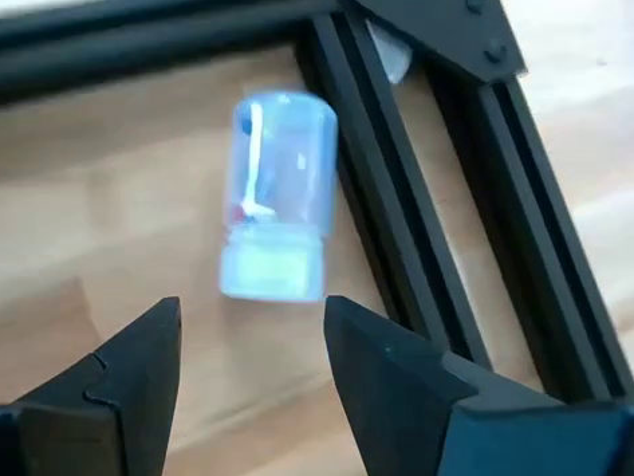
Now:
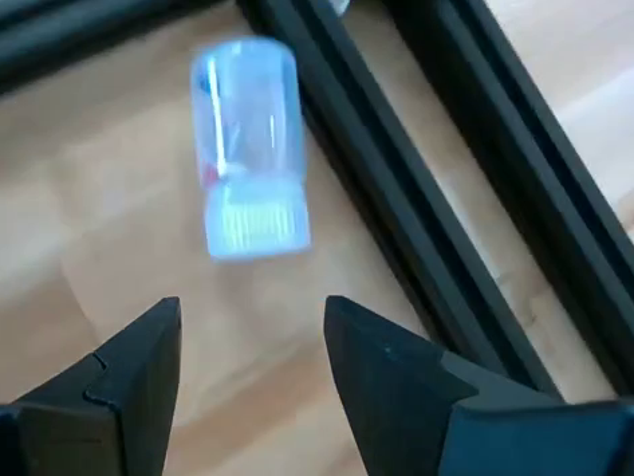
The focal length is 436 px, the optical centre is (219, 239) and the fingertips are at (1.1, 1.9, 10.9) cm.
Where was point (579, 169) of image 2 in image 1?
[580, 259]
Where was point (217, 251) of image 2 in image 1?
[229, 288]
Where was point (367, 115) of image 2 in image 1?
[400, 183]
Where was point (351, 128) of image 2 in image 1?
[383, 192]
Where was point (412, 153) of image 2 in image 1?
[436, 227]
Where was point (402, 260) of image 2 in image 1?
[405, 317]
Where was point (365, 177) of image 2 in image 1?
[387, 242]
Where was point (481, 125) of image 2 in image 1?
[502, 211]
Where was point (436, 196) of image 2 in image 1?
[449, 269]
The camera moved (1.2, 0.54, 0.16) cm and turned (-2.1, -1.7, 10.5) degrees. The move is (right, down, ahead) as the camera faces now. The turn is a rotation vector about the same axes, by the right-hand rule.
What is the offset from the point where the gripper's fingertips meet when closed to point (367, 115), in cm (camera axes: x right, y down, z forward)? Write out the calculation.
Same point in image 1: (400, 183)
Lens distortion: small
With the camera's turn undone = (400, 183) rotated by (2.1, 1.7, -10.5) degrees = (402, 132)
Parallax in x = 402 - 367 = 35 px
Pixels from centre = 402 - 219 = 183 px
Depth = (focal length · move right - pixels from centre · move ahead) / parallax = (436 · 1.2 - 183 · 0.16) / 35 = (523.2 - 29.28) / 35 = 493.92 / 35 = 14.1 cm
Right of the camera = (x - centre x) · depth / focal length = (367 - 219) · 14.1 / 436 = 4.8 cm
Down from the camera = (y - centre y) · depth / focal length = (115 - 239) · 14.1 / 436 = -4.0 cm
From the fingertips = (right, down, depth) - fingertips = (4.8, -4.0, 14.1) - (1.1, 1.9, 10.9) = (3.7, -5.9, 3.2) cm
If I closed now, would that point be between the fingertips? no
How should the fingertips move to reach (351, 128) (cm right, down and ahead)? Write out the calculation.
Same point in image 1: (383, 192)
Lens distortion: small
With the camera's turn undone = (383, 192) rotated by (2.1, 1.7, -10.5) degrees = (386, 144)
Parallax in x = 386 - 351 = 35 px
Pixels from centre = 386 - 219 = 167 px
Depth = (focal length · move right - pixels from centre · move ahead) / parallax = (436 · 1.2 - 167 · 0.16) / 35 = (523.2 - 26.72) / 35 = 496.48 / 35 = 14.2 cm
Right of the camera = (x - centre x) · depth / focal length = (351 - 219) · 14.2 / 436 = 4.3 cm
Down from the camera = (y - centre y) · depth / focal length = (128 - 239) · 14.2 / 436 = -3.6 cm
From the fingertips = (right, down, depth) - fingertips = (4.3, -3.6, 14.2) - (1.1, 1.9, 10.9) = (3.2, -5.5, 3.3) cm
If I closed now, would that point be between the fingertips? no
